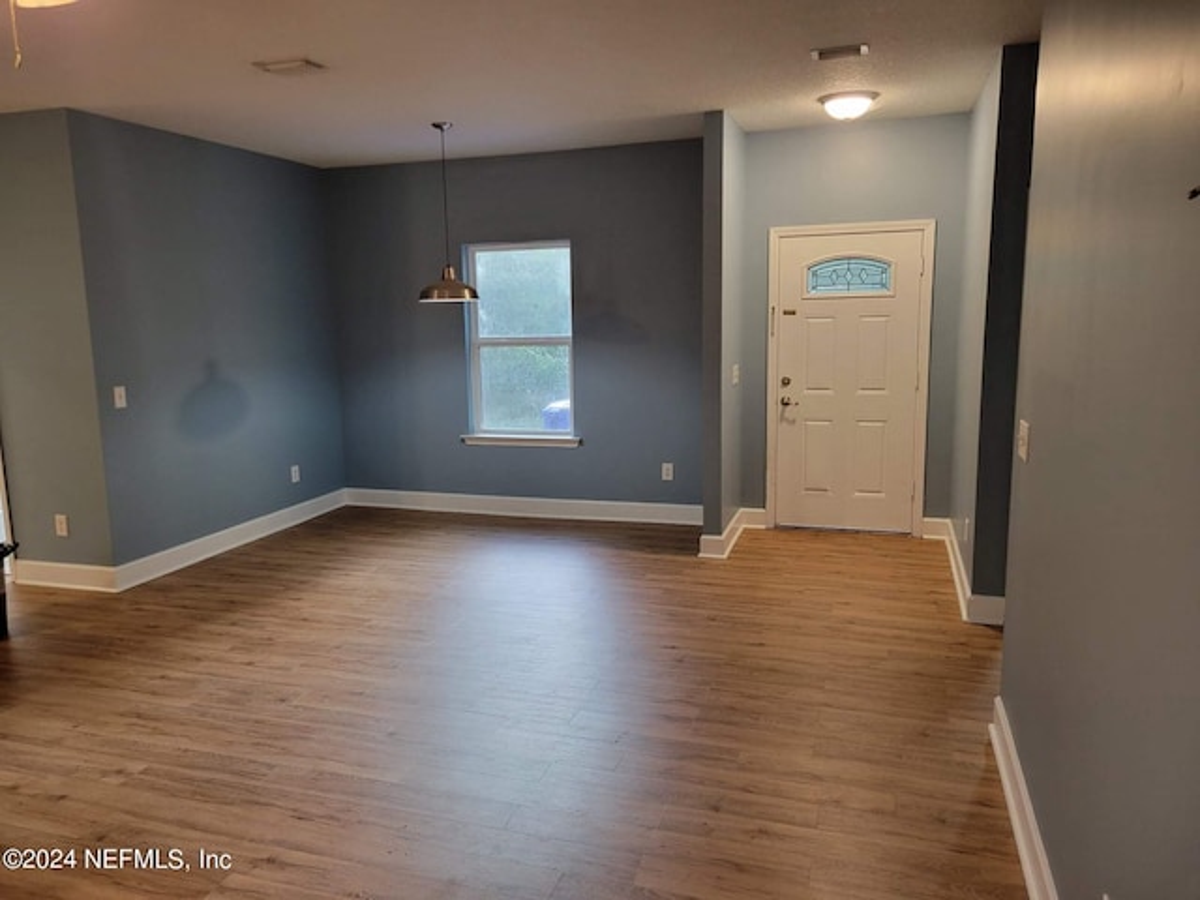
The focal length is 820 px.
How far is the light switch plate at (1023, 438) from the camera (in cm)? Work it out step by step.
Edges: (1024, 419), (1021, 460)
Real size: about 13.1 cm
Size in the image = sqrt((1024 - 1021)^2 + (460 - 419)^2) = 41 px
Distance from the camera = focal length * real size / size in the image = 820 * 13.1 / 41 = 262.0 cm
